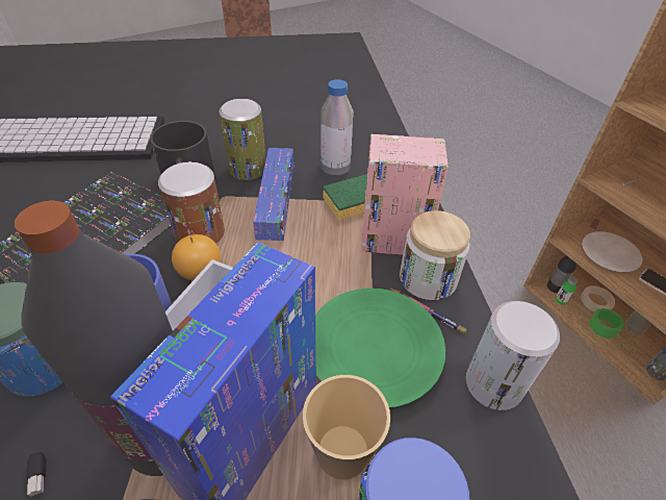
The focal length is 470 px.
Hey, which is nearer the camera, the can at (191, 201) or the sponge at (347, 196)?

The can

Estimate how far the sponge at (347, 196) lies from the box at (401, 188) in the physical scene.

Approximately 15.5 centimetres

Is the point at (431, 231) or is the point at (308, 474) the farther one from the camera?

The point at (431, 231)

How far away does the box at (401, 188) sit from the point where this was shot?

Approximately 60.4 centimetres

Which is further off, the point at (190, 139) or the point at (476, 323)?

The point at (190, 139)

